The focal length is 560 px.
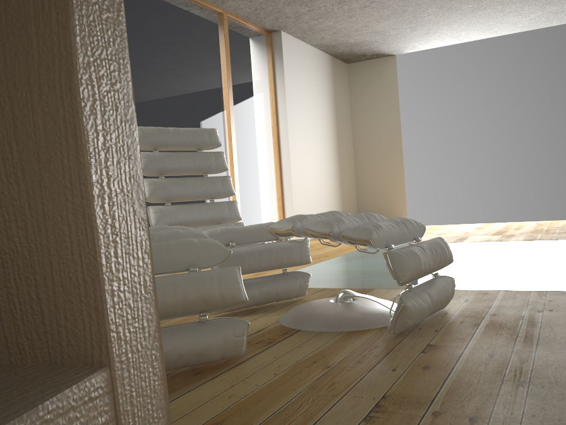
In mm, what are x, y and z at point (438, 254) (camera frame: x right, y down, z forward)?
(606, 163, 2179)

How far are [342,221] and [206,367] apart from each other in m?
0.77

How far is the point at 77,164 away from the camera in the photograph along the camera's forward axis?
0.24m

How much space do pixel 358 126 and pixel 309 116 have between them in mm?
1503

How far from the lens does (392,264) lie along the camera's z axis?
1926 millimetres

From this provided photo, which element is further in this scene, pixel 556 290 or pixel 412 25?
pixel 412 25

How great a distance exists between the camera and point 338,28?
255 inches

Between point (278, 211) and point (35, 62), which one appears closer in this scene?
point (35, 62)

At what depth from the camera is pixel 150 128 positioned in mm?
3126

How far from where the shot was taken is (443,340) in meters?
1.87

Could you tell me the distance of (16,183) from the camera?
25 cm

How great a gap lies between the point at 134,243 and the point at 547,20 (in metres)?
7.61

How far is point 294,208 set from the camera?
6.48 meters

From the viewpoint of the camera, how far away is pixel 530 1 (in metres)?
5.96

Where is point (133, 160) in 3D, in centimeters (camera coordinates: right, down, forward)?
(-7, -2, 27)

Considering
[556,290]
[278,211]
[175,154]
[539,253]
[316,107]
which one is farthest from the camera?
[316,107]

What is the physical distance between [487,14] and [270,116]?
9.02 ft

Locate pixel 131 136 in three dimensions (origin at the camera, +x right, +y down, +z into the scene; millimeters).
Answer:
(-73, -36, 268)

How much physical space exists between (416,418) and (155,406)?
1096 mm

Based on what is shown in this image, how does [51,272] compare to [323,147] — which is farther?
[323,147]

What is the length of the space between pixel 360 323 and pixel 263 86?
458cm

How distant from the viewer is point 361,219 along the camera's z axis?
7.54ft

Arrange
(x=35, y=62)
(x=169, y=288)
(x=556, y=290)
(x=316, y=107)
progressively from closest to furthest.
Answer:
(x=35, y=62) → (x=169, y=288) → (x=556, y=290) → (x=316, y=107)
